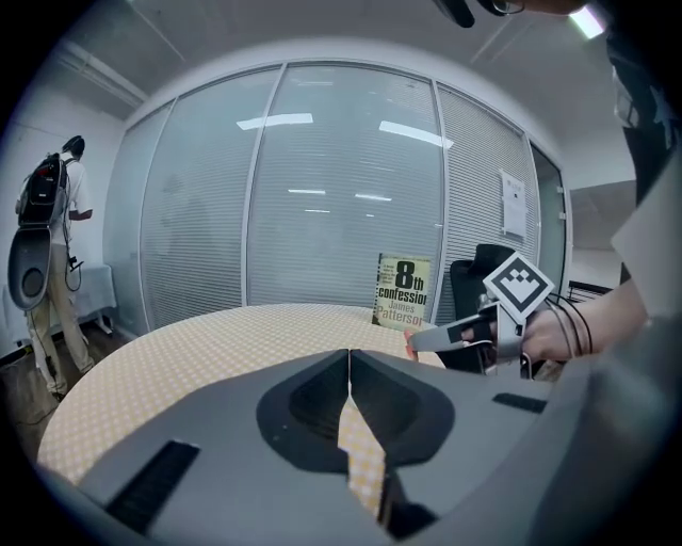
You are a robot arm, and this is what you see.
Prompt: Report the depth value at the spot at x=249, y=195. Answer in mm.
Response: 751 mm

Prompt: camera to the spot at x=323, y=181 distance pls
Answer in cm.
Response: 77.0 cm

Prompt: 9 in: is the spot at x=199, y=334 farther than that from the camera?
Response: Yes

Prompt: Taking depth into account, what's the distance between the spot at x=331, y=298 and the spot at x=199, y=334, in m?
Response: 0.607 m

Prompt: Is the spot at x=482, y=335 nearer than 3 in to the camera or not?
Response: No

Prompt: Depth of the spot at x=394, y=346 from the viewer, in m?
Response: 0.415 m

